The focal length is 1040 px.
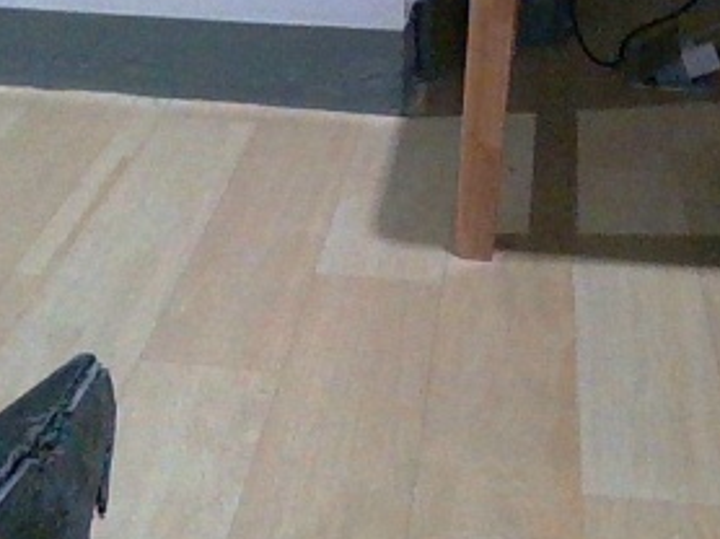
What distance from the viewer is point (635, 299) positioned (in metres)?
0.946

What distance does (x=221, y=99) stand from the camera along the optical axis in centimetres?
118.4

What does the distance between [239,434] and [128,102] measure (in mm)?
538

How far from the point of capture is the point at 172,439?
0.814 metres

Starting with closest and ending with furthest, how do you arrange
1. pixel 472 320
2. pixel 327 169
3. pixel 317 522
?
pixel 317 522, pixel 472 320, pixel 327 169

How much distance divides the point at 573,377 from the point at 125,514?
0.369 metres

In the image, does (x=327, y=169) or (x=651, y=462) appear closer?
(x=651, y=462)

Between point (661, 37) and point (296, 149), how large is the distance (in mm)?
574

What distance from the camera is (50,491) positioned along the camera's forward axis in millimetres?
88

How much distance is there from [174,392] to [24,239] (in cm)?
26.8

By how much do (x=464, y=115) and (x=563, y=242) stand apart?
0.199 meters

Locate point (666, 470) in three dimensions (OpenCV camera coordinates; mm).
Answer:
(231, 150, 775)

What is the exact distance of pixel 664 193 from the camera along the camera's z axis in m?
1.083

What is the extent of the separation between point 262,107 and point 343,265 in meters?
0.288

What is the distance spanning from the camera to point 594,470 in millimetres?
777

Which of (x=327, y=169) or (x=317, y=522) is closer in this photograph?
(x=317, y=522)

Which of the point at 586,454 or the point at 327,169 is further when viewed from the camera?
the point at 327,169

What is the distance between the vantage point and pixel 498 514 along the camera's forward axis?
29.36 inches

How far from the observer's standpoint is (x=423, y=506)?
0.755 metres

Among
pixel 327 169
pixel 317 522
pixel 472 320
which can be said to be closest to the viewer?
pixel 317 522

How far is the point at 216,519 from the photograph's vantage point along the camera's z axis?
2.459ft

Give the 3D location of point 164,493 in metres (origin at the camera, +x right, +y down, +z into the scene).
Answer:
(-0.139, 0.160, 0.768)

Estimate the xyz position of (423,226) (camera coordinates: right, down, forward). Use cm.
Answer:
(6.4, -4.4, 103.4)
